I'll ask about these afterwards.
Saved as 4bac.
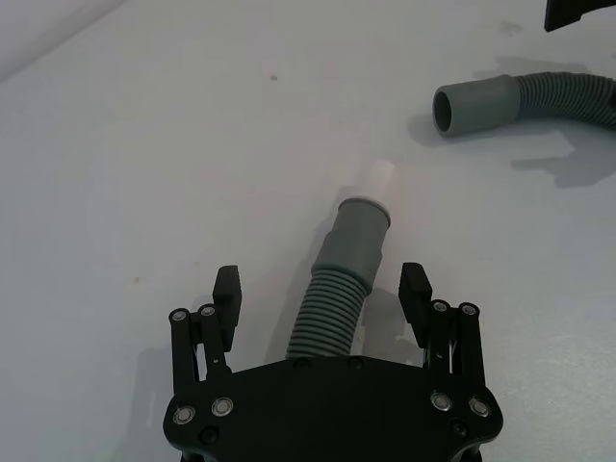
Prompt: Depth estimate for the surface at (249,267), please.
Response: Approximately 6.3 in

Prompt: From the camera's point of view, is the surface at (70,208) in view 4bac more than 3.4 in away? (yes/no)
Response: Yes

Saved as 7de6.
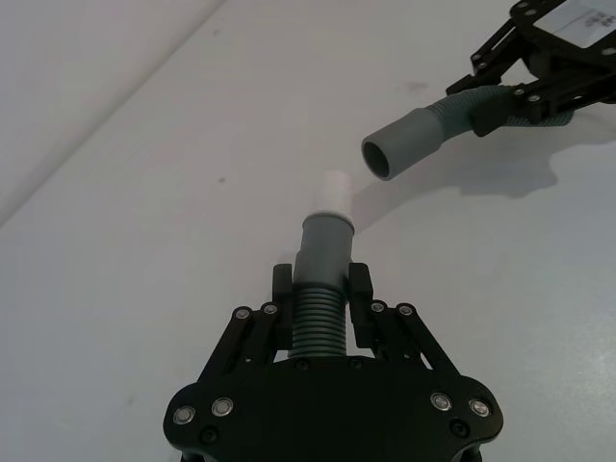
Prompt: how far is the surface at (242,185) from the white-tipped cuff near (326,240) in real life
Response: Approximately 3.6 in

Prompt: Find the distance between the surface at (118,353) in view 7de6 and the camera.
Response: Approximately 6.3 in

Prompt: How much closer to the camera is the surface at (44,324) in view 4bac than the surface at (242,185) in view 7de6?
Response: 3.7 in

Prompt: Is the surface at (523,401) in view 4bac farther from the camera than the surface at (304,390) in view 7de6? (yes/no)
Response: Yes

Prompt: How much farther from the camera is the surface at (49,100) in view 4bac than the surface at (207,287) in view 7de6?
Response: 1.2 in

